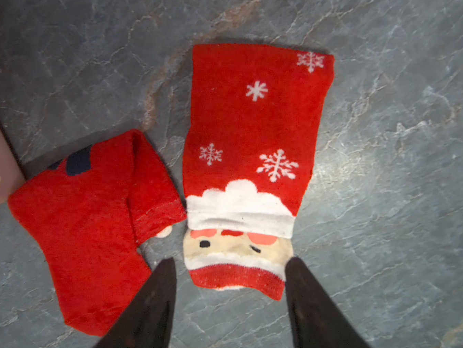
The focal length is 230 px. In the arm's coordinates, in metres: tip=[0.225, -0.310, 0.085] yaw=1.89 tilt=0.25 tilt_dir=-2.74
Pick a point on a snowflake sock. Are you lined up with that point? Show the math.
Snowflake sock: pixel (260, 87)
Going straight down, the gripper lands at: (227, 200)
Offset right in the image ≈ 0.020 m
Offset up in the image ≈ 0.069 m
Image right, in the arm's axes = (cos(yaw), sin(yaw)) = (cos(1.89), sin(1.89)) = (-0.314, 0.949)
Image up, in the arm's axes = (-sin(yaw), cos(yaw)) = (-0.949, -0.314)
Move = offset right × image right + offset up × image up = 0.020 × (-0.314, 0.949) + 0.069 × (-0.949, -0.314) = (-0.072, -0.003) m
Target = tip + move = (0.225, -0.310) + (-0.072, -0.003) = (0.153, -0.313) m
Distance to move = √((-0.072)² + (-0.003)²) = 0.072 m
Lined up (within 0.02 m)? 0.072 ≥ 0.02, so no
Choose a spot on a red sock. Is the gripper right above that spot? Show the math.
Red sock: pixel (103, 200)
Going straight down, the gripper lands at: (227, 200)
Offset right in the image ≈ -0.082 m
Offset up in the image ≈ 0.001 m
Image right, in the arm's axes = (cos(yaw), sin(yaw)) = (cos(1.89), sin(1.89)) = (-0.314, 0.949)
Image up, in the arm's axes = (-sin(yaw), cos(yaw)) = (-0.949, -0.314)
Move = offset right × image right + offset up × image up = -0.082 × (-0.314, 0.949) + 0.001 × (-0.949, -0.314) = (0.025, -0.078) m
Target = tip + move = (0.225, -0.310) + (0.025, -0.078) = (0.250, -0.388) m
Distance to move = √(0.025² + (-0.078)²) = 0.082 m
Lined up (within 0.02 m)? 0.082 ≥ 0.02, so no
